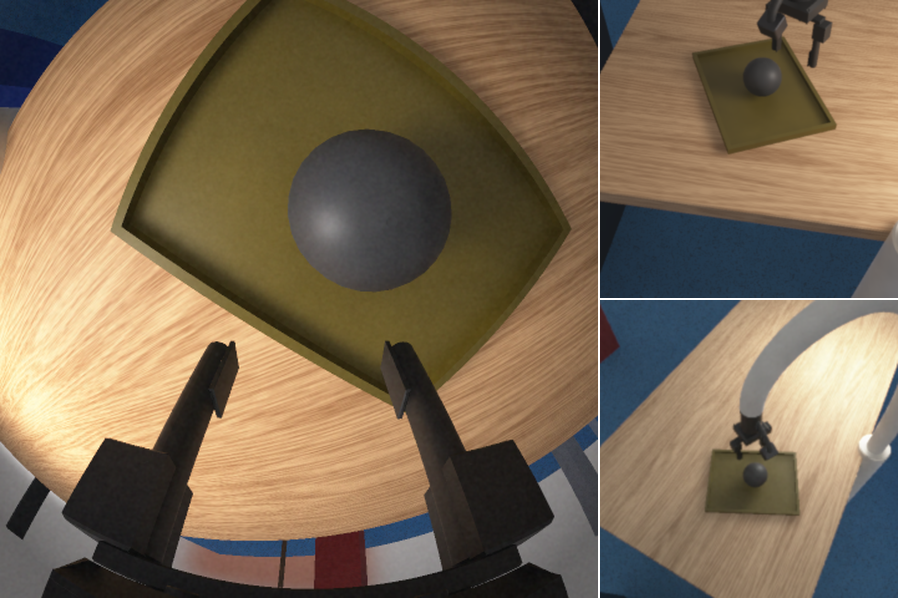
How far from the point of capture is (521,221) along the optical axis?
12.8 cm

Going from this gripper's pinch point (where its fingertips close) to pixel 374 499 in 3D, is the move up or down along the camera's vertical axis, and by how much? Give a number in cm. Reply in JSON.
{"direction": "down", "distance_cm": 23.6}

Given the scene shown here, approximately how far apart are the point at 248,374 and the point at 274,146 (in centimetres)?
15.0

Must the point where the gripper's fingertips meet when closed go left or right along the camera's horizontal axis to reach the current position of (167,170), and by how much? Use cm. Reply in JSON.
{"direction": "left", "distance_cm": 8.0}

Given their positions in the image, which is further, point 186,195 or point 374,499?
point 374,499

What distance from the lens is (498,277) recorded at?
0.145m

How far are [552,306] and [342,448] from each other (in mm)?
224

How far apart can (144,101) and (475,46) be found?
20.4 centimetres

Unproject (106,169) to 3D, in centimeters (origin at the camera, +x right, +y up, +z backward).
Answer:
(-12.6, 8.5, -13.2)

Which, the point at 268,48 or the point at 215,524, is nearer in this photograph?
the point at 268,48

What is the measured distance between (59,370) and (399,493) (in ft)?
1.432

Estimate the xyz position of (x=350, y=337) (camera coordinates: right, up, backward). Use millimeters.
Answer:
(33, -25, -168)

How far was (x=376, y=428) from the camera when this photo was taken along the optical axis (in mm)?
209

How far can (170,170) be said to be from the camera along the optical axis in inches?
5.15

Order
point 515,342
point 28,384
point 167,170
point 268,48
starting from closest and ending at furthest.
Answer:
point 268,48 < point 167,170 < point 515,342 < point 28,384

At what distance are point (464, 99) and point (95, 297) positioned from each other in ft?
0.918

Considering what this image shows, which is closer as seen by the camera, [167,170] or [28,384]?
[167,170]

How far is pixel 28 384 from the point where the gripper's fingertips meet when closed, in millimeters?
435

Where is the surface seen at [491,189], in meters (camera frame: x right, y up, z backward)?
(0.114, 0.065, -0.123)

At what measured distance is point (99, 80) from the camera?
0.104 meters

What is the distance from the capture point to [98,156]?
128 mm

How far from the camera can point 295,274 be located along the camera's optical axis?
0.153m

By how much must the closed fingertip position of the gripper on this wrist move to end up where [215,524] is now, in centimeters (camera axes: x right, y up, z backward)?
(-15.7, -38.8, -24.5)

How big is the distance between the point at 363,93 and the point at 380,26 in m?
0.042

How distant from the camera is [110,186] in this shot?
0.450 ft

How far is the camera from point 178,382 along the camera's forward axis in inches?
7.86

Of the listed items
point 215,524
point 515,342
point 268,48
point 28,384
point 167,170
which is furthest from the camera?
point 215,524
